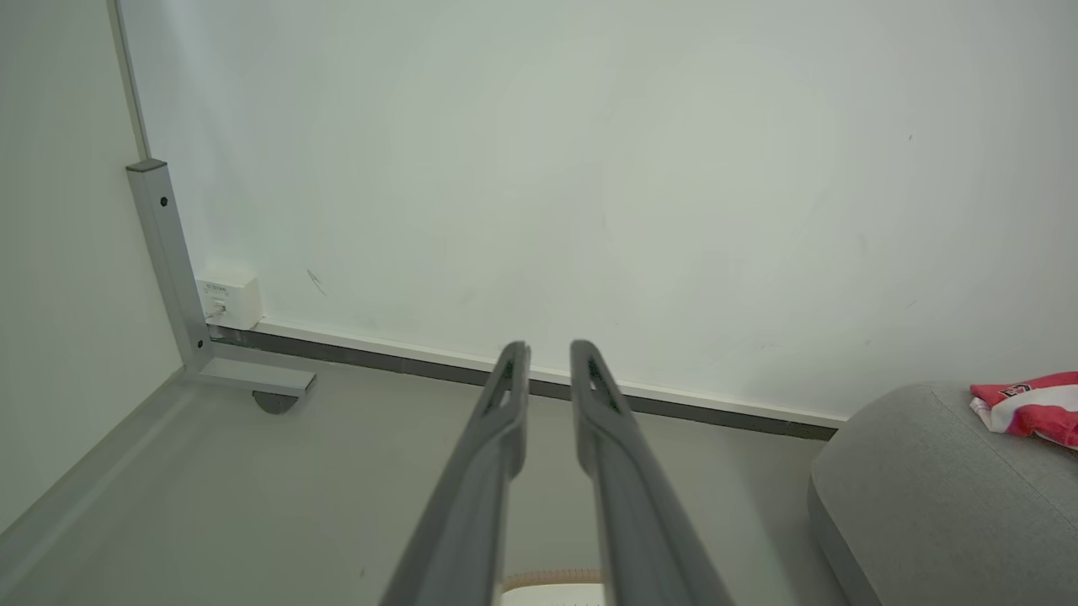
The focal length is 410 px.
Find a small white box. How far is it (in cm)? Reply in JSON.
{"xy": [230, 297], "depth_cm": 67.7}
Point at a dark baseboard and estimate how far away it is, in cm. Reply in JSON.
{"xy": [274, 343], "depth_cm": 75.8}
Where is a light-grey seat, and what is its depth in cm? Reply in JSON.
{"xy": [945, 497], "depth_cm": 43.9}
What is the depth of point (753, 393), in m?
0.830
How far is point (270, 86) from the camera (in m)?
0.554
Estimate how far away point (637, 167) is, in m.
0.605
